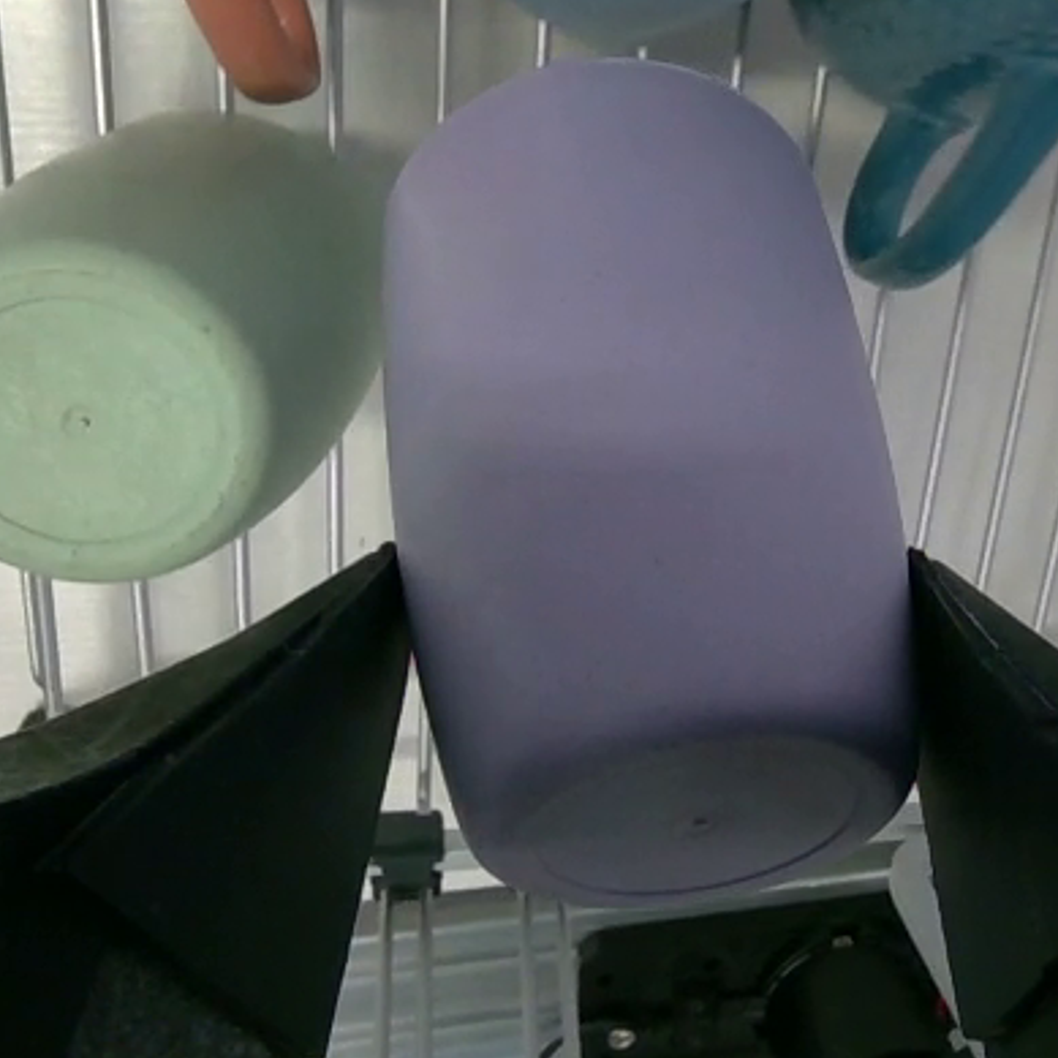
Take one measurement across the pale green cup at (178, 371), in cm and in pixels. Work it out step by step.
True span ≈ 6.0 cm
Edges: (3, 196), (296, 489)
Apparent span = √((296 − 3)² + (489 − 196)²) = 414 px
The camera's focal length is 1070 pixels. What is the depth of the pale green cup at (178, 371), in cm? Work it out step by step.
Distance = focal length × true span ÷ apparent span = 1070 × 6.0 ÷ 414 = 15.5 cm
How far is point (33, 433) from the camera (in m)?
0.15
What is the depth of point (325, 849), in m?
0.11
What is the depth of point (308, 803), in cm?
10.9
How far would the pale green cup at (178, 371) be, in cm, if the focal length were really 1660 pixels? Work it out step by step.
Distance = focal length × true span ÷ apparent span = 1660 × 6.0 ÷ 414 = 24.1 cm
